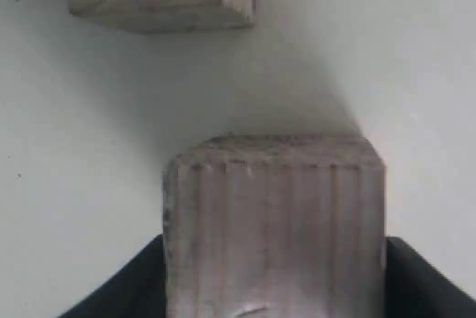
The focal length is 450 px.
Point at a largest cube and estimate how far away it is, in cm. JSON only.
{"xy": [274, 220], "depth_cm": 8.9}
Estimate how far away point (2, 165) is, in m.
0.164
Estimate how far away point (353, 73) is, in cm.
14.4
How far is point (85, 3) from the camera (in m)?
0.108
